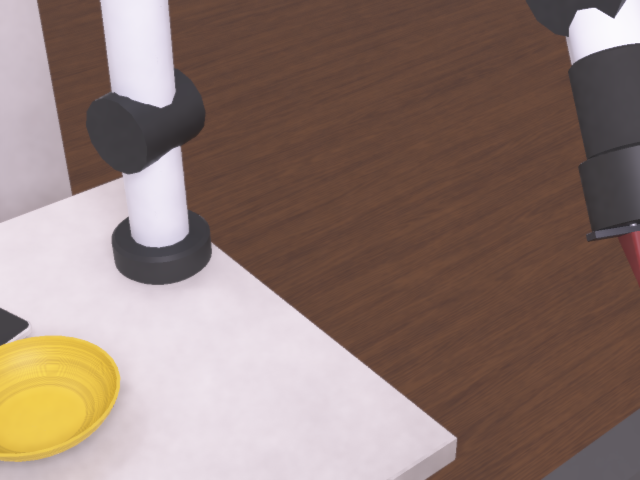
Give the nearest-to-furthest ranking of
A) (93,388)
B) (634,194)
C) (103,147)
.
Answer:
(634,194) < (93,388) < (103,147)

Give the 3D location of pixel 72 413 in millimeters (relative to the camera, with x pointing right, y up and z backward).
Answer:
(-214, -150, -863)

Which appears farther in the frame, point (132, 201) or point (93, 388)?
point (132, 201)

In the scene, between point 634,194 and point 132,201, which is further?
point 132,201

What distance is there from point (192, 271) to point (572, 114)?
2.445m

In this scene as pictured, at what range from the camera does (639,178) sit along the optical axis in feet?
2.336

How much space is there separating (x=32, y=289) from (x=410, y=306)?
1501mm

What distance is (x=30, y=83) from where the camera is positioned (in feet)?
4.269

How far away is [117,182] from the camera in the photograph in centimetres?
118.7

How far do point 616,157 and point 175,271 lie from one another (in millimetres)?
472

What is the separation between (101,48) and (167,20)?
2.934 metres

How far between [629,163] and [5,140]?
0.878 metres

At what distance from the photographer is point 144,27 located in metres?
0.881

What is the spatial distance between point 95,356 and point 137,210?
17.2 cm

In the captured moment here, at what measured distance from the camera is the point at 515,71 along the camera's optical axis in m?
3.503

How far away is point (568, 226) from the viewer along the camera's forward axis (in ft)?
8.856

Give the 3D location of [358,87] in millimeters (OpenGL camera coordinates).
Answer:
(132, 522, -3414)

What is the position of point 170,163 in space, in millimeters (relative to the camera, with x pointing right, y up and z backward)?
(-146, 74, -970)

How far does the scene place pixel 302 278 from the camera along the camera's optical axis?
8.270 feet

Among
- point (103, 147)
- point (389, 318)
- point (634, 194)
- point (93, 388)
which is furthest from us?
point (389, 318)

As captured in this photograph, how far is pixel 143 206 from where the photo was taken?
0.988 m

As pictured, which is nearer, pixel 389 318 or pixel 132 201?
pixel 132 201

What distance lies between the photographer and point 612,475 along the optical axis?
367 millimetres
